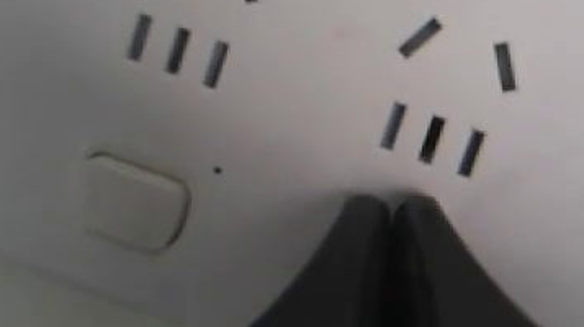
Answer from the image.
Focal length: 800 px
Where is the switches relative to my fingertips, in my own frame? Answer in a sentence.

The move is 0.041 meters to the left, 0.008 meters up and 0.015 meters forward.

